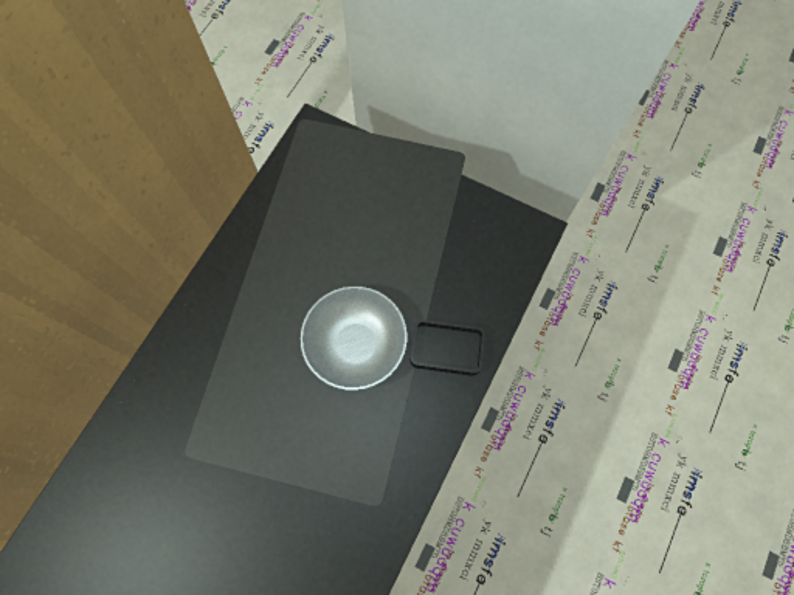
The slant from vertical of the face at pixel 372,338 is 88°.
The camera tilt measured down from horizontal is 72°.
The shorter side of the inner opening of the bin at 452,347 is 6.2 cm.
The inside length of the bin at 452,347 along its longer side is 9.8 cm.
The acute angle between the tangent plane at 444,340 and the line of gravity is 90°.
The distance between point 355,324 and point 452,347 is 15.3 cm.
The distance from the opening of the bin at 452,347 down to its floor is 2.0 cm.
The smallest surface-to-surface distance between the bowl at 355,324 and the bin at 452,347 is 1.5 cm.
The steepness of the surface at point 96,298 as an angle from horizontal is 90°.
